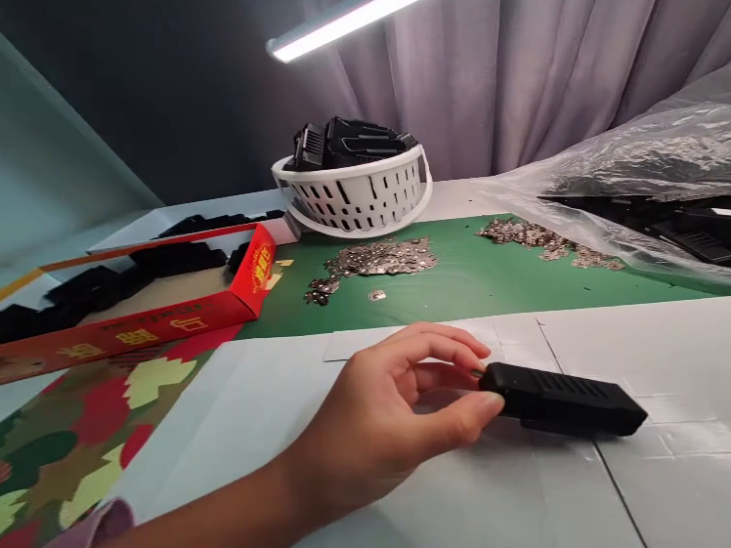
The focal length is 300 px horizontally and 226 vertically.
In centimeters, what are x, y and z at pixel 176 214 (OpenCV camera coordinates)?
(-29.1, -12.9, 54.0)

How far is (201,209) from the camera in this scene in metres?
0.546

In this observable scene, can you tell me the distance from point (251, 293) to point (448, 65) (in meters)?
0.431

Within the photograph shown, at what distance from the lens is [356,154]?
0.293 metres

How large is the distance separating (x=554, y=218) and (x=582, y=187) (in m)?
0.055

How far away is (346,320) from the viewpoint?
0.876 feet

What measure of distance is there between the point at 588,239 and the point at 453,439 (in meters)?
0.237

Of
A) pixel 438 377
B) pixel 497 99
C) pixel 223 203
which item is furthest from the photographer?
pixel 223 203

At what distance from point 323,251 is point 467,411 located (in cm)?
29.2

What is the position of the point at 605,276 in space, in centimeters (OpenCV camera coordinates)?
(20.0, 0.5, 22.4)

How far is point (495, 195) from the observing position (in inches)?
11.71

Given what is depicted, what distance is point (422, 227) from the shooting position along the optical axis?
1.225 ft

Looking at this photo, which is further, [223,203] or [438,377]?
[223,203]

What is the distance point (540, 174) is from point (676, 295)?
0.202m

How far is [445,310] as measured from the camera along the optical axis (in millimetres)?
243

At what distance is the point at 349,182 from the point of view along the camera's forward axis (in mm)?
313

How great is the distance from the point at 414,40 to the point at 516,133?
21.7 centimetres

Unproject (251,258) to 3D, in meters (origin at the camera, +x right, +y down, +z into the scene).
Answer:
(-0.106, -0.022, 0.324)

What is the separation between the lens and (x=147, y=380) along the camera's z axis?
0.891ft

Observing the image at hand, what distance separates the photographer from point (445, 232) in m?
0.347

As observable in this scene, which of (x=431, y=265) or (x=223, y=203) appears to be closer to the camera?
(x=431, y=265)

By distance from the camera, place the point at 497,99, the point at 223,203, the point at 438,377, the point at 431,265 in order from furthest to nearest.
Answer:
1. the point at 223,203
2. the point at 497,99
3. the point at 431,265
4. the point at 438,377
